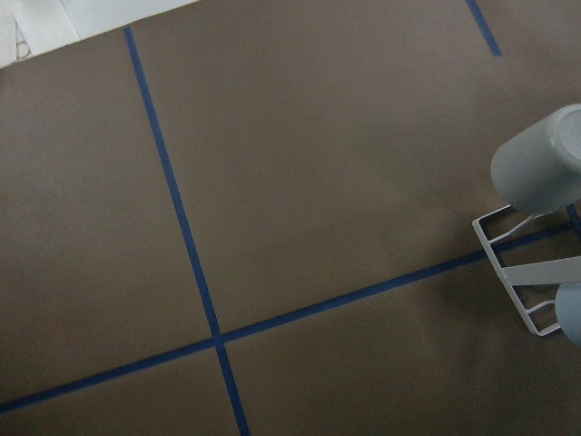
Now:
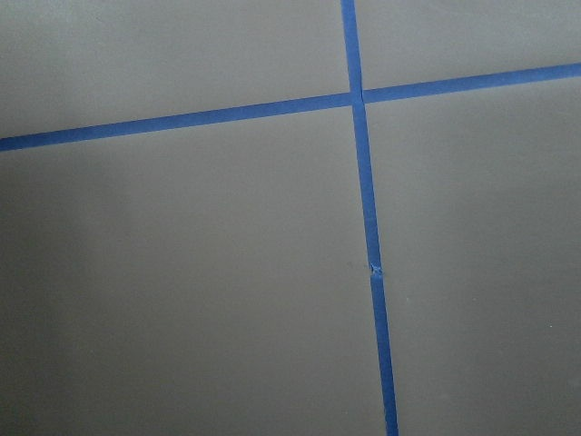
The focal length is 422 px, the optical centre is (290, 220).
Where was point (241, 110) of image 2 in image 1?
[138, 364]
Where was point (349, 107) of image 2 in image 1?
[214, 348]
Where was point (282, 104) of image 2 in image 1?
[166, 355]
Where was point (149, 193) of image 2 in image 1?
out of view
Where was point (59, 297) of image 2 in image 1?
out of view
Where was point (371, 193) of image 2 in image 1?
[239, 409]
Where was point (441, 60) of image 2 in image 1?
[269, 304]
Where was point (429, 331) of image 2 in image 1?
out of view
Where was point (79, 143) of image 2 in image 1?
[26, 409]
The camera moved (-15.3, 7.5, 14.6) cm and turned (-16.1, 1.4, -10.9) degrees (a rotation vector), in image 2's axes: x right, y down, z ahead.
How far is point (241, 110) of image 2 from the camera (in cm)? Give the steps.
Same point in image 1: (138, 364)
Lens distortion: small
With the camera's turn undone = (138, 364) rotated by (16.1, -1.4, 10.9) degrees = (121, 211)
Parallax in x = 121 - 241 = -120 px
Pixels from centre = 121 - 290 = -169 px
Depth = (focal length * move right - pixels from centre * move ahead) / parallax = (422 * (-15.3) - (-169) * 14.6) / (-120) = (-6456.6 - (-2467.4)) / (-120) = -3989.2 / (-120) = 33.2 cm
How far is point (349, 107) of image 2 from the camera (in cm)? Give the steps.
Same point in image 1: (214, 348)
Lens distortion: small
With the camera's turn undone = (214, 348) rotated by (16.1, -1.4, 10.9) degrees = (195, 210)
Parallax in x = 195 - 349 = -154 px
Pixels from centre = 195 - 290 = -95 px
Depth = (focal length * move right - pixels from centre * move ahead) / parallax = (422 * (-15.3) - (-95) * 14.6) / (-154) = (-6456.6 - (-1387)) / (-154) = -5069.6 / (-154) = 32.9 cm
